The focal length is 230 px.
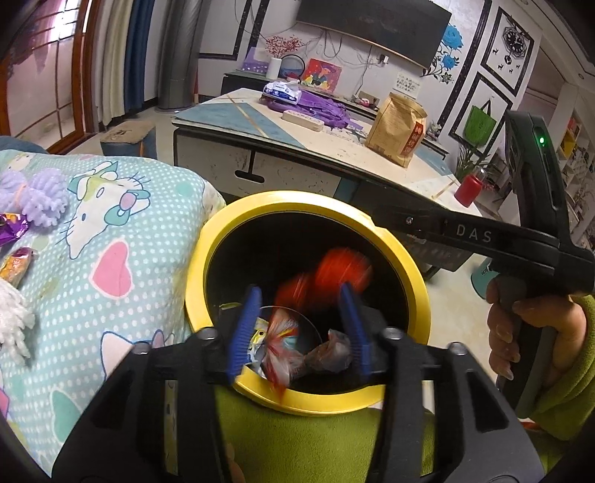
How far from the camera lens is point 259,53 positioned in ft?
5.183

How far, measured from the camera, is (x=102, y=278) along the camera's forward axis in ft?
0.322

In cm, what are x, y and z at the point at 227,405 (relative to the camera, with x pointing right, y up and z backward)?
(-5.9, -14.2, -14.8)

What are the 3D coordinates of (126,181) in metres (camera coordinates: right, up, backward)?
(-0.157, 0.051, -0.163)

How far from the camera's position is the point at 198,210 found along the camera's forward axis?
191mm

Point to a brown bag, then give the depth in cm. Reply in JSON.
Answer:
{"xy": [396, 128], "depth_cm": 70.3}

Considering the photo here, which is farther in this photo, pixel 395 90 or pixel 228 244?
pixel 395 90

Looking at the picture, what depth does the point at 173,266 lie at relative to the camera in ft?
0.454

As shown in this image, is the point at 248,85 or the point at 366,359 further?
the point at 248,85

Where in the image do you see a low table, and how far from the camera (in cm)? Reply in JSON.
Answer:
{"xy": [297, 148], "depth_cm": 64.3}

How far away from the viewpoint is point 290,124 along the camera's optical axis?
2.553 feet

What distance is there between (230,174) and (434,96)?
203.9 cm

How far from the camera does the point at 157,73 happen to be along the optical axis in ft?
4.937

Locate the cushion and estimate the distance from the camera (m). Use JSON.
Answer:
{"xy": [123, 230], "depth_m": 0.123}

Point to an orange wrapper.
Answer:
(16, 262)

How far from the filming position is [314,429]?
0.491ft

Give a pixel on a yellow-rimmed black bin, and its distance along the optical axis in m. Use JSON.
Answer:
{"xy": [208, 260], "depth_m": 0.222}

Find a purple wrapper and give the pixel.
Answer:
[13, 229]

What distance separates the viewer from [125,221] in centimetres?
13.2

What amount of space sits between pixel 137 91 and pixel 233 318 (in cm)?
222.0

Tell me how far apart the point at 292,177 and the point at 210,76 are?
200.3 cm

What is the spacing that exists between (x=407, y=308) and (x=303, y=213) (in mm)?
188

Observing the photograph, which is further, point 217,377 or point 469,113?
point 469,113
